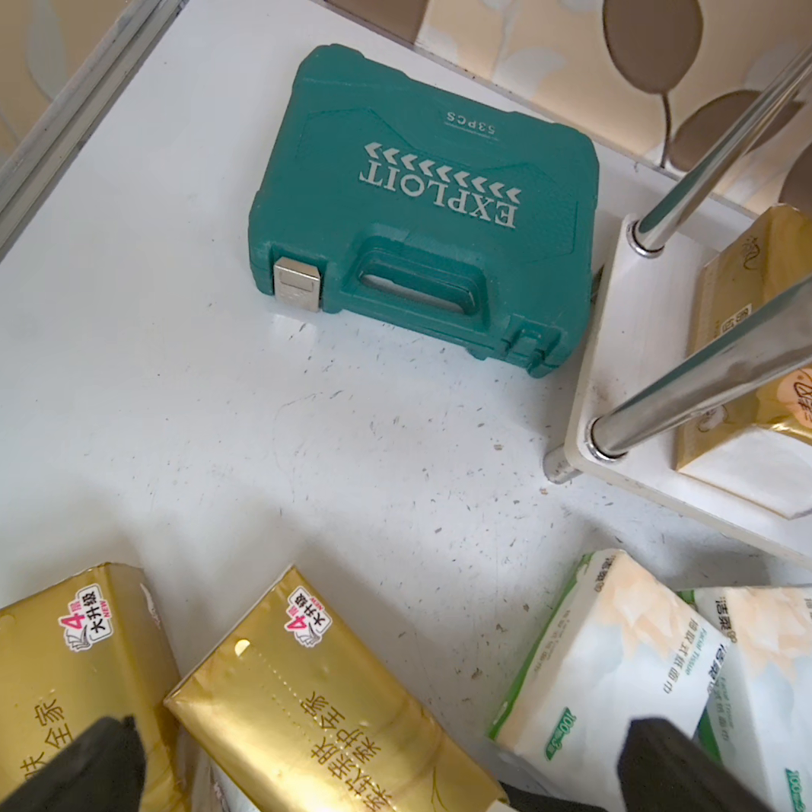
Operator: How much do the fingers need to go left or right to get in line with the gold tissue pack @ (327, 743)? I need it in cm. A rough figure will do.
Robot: left: 3 cm
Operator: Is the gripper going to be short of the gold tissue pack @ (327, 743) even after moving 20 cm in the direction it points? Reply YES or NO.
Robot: NO
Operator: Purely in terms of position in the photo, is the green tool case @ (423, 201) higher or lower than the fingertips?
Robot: higher
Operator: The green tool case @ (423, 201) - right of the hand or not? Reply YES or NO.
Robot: YES
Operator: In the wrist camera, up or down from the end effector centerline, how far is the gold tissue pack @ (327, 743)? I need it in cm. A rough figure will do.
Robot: down: 13 cm
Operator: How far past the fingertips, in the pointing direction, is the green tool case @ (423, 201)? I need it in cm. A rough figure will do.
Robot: 34 cm
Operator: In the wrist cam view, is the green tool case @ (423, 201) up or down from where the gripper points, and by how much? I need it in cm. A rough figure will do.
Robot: up: 8 cm
